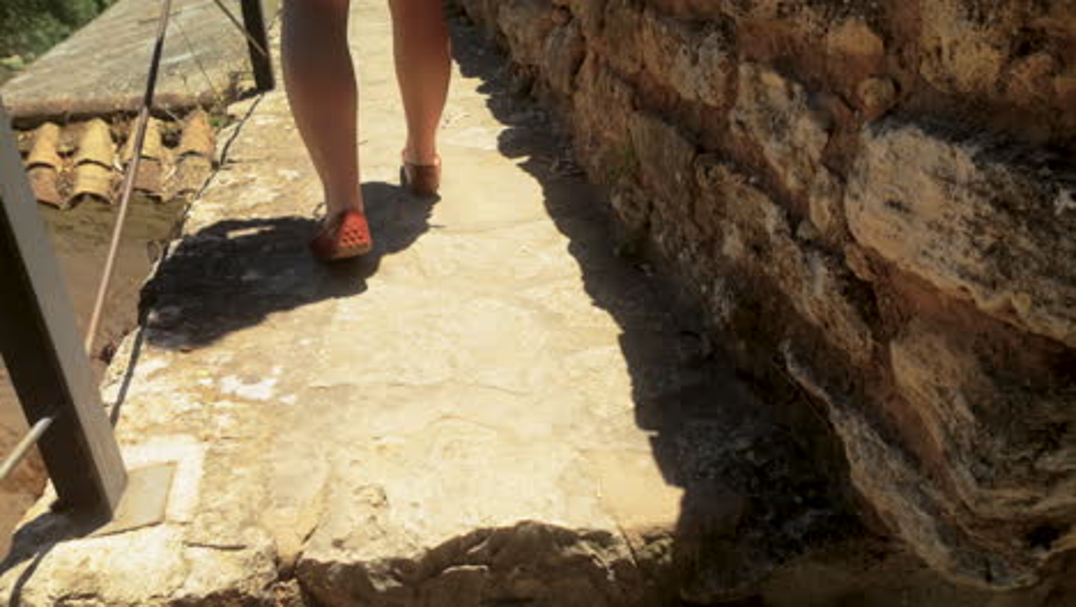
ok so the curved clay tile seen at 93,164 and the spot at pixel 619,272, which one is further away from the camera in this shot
It's the curved clay tile seen at 93,164.
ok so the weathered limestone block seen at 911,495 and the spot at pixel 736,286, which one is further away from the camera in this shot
It's the spot at pixel 736,286.
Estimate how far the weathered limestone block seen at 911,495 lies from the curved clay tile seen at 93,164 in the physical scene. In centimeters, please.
approx 320 centimetres
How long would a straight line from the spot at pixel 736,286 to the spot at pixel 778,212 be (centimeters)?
Around 18 centimetres.
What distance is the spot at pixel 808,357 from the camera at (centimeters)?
190 centimetres, roughly.
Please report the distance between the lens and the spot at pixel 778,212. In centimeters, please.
Maybe 191 centimetres.
